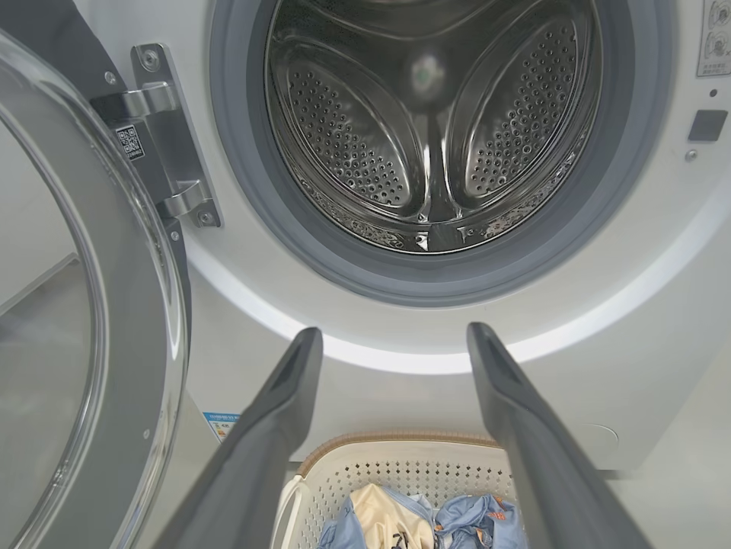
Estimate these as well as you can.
Query: Assess if the point at <729, 158> is at a larger distance from the camera than the point at <425, 522>. Answer yes or no.
Result: no
Query: Estimate the distance from the camera to the point at <391, 272>. Use meters. Number only.
Result: 0.377
Query: How much more remote from the camera is the point at <528, 263> than the point at <686, 159>? Use meters. Number only.
Result: 0.079
Query: the depth at the point at <215, 192>? Use meters. Number only.
Result: 0.327
Query: So is the point at <715, 107> further from the camera than 0.2 metres, would you say? Answer yes or no.
Result: yes
Query: The point at <715, 107> from the point at <215, 192>, distance? Use meters. Number only.
Result: 0.386
